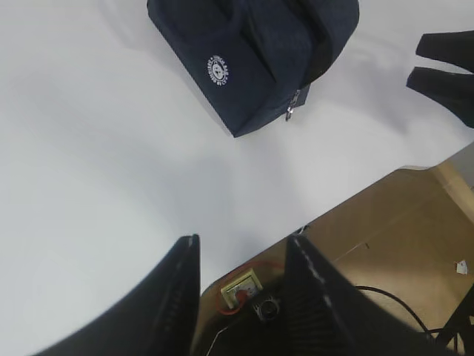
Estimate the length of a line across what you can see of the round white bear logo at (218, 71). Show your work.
True size ≈ 3.5 cm
Edges: (213, 55), (222, 84)
Size in the image = √((222 − 213)² + (84 − 55)²) = 30 px
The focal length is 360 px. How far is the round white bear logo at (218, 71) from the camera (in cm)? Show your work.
Depth = focal length × true size / size in the image = 360 × 3.5 / 30 = 42.0 cm
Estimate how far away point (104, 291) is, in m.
0.411
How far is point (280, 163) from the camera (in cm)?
49.0
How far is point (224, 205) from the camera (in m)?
0.461
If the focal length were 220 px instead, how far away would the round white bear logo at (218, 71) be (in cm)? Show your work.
Depth = focal length × true size / size in the image = 220 × 3.5 / 30 = 25.7 cm
